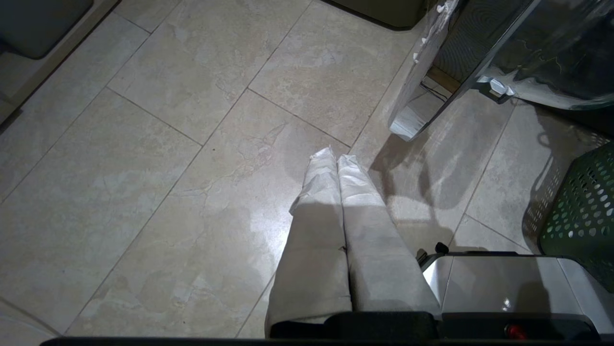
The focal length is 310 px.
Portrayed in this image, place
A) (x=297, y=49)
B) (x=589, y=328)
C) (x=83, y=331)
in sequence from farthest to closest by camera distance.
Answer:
(x=297, y=49) > (x=83, y=331) > (x=589, y=328)

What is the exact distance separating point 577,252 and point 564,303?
199mm

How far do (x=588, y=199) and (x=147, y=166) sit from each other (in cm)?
103.8

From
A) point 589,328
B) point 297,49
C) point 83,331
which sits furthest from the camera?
point 297,49

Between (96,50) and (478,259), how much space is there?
1087 mm

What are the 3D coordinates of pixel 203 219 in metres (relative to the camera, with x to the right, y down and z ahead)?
(-0.254, 0.105, 0.767)

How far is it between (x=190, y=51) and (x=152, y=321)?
2.339 ft

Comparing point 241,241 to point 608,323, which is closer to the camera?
point 608,323

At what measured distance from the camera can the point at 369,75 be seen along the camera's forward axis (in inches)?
34.64

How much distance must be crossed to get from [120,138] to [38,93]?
26.8 centimetres

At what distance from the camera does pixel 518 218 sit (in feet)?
2.595

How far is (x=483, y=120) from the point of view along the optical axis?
855 millimetres

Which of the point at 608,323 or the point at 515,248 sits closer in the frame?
the point at 608,323

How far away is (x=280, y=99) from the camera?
858 mm

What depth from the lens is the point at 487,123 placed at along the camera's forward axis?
85.3 centimetres

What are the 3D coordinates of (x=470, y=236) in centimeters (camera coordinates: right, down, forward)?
(41.1, 14.8, 77.7)

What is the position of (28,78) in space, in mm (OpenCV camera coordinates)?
(-721, -255, 801)

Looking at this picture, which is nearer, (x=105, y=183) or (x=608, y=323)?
(x=608, y=323)

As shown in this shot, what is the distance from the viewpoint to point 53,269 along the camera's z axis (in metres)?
0.728

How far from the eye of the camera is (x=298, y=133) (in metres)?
0.835

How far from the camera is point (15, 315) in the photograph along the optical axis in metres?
0.703

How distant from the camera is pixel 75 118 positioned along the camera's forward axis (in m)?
0.823

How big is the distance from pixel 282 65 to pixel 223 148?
0.292 meters
